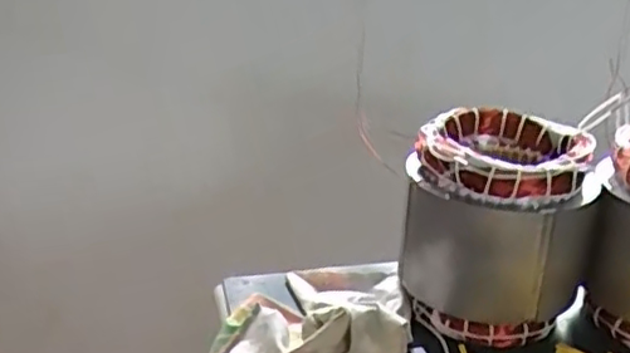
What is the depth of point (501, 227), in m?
0.605
